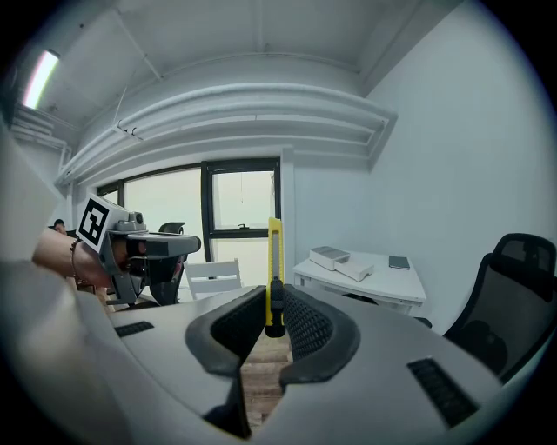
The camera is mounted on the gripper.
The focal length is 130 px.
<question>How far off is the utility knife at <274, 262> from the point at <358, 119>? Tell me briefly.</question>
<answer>Best guess: 1.514 meters.</answer>
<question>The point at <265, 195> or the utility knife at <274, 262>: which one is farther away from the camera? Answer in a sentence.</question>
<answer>The farther one is the point at <265, 195>.</answer>
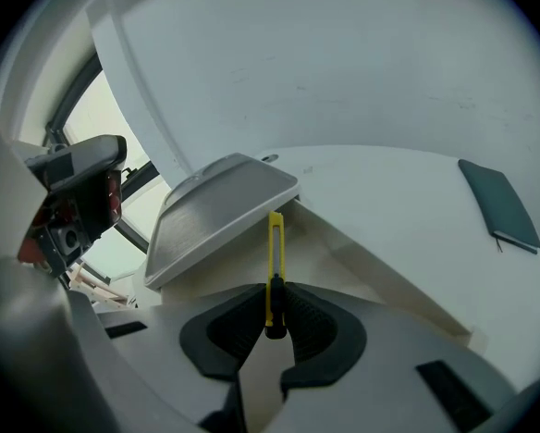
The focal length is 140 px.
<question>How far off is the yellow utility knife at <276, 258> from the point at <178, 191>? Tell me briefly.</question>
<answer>Best guess: 0.262 meters.</answer>
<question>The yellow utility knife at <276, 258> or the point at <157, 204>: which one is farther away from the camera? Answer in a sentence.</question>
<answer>The farther one is the point at <157, 204>.</answer>
